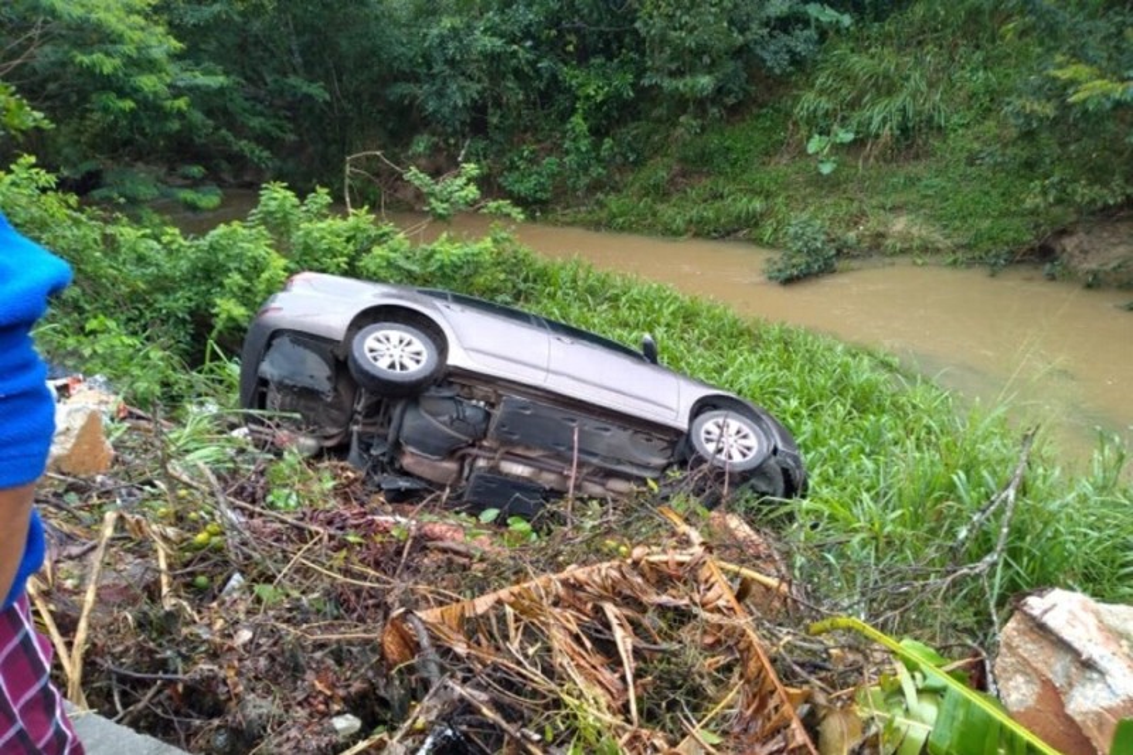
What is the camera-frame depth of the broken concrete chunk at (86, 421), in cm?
323.4
